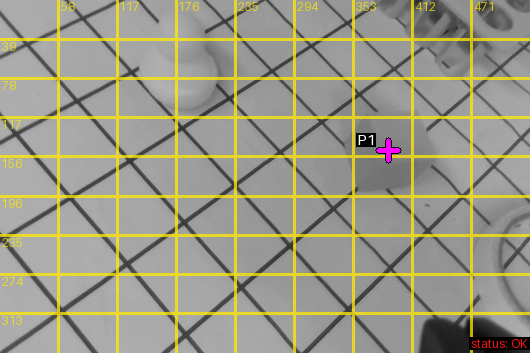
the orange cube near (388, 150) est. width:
50 millimeters
